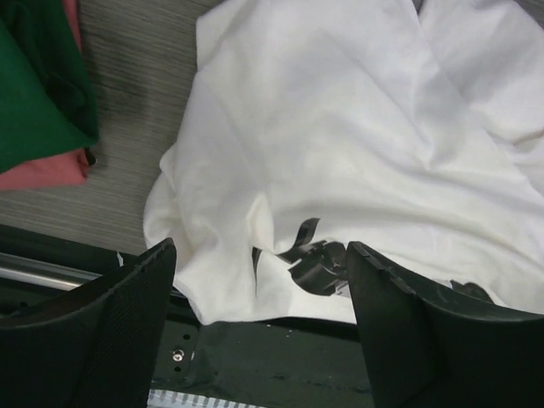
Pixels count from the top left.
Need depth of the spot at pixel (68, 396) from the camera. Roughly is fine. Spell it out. Sixty-eight millimetres
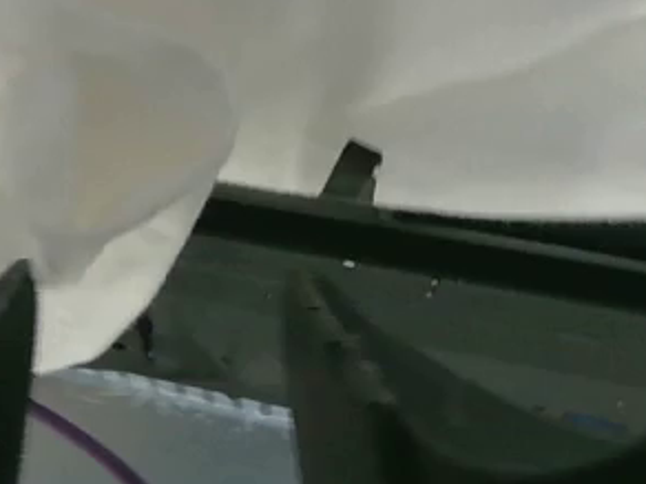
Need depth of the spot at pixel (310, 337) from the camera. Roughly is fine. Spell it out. One hundred forty-two millimetres
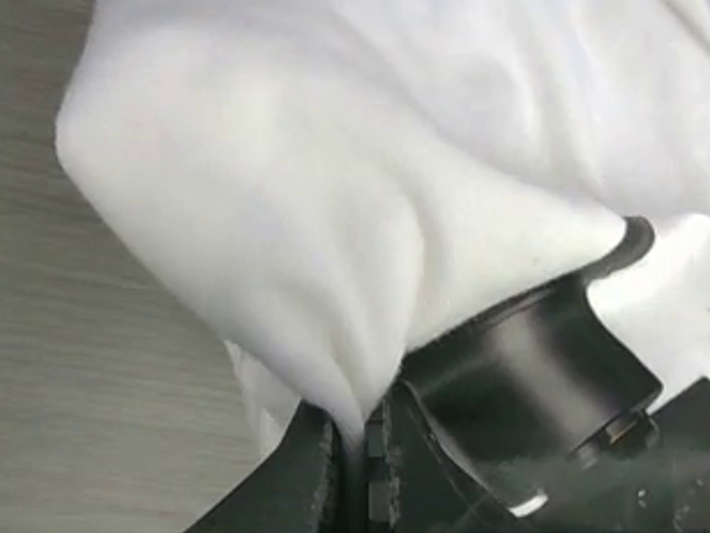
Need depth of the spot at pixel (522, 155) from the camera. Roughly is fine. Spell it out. One hundred seventy-eight millimetres
